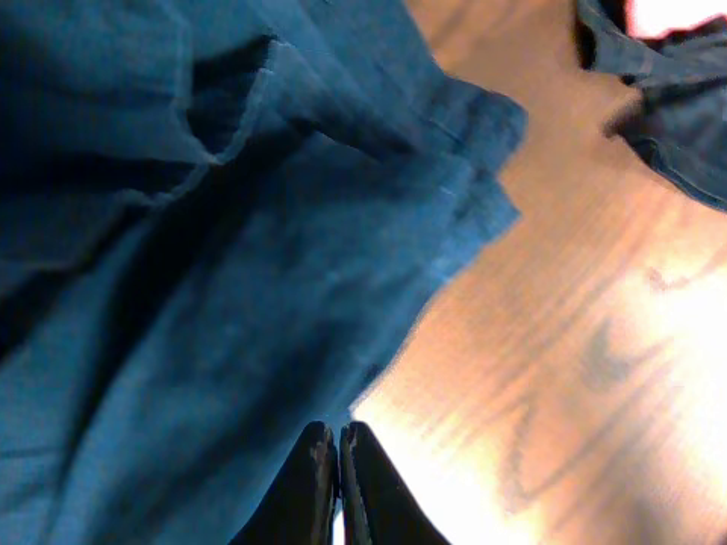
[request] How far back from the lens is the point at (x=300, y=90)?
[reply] Roughly 19.9 centimeters from the viewpoint.
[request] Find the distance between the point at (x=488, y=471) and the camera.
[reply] Roughly 26.9 centimeters.
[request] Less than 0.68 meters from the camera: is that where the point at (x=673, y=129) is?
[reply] Yes
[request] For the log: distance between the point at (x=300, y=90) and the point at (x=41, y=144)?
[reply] 10.0 centimeters
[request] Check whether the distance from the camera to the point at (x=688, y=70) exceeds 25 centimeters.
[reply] Yes
